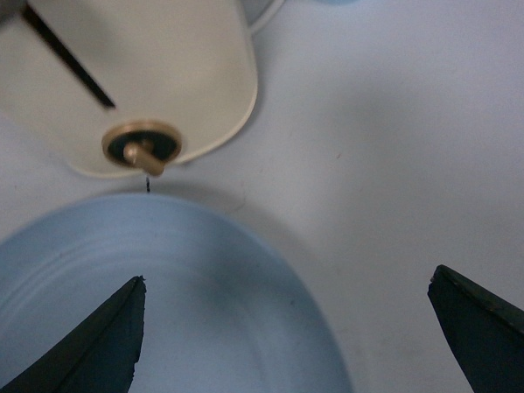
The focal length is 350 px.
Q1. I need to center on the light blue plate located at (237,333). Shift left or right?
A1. left

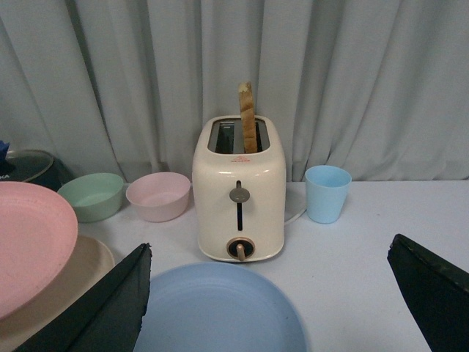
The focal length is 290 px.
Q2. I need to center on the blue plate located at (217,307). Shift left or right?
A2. left

